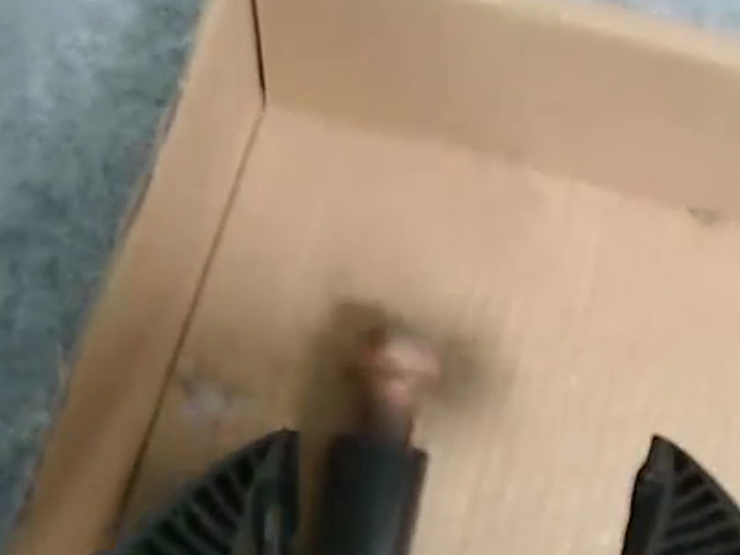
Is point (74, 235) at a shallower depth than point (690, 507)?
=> No.
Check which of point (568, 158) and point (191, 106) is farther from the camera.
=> Point (568, 158).
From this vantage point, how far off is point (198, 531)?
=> 0.104m.
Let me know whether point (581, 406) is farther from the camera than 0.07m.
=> Yes.
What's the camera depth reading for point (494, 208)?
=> 0.172m.
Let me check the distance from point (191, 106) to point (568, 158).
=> 0.076m.
